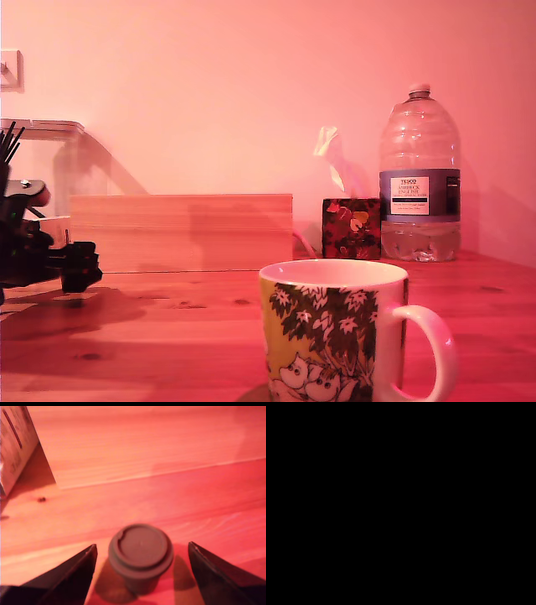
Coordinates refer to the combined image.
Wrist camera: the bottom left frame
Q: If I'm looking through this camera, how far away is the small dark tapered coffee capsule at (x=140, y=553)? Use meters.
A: 0.095 meters.
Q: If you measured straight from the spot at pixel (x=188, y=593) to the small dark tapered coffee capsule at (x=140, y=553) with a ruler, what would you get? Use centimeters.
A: 5.2 centimeters.
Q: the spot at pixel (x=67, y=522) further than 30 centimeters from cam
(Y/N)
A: N.
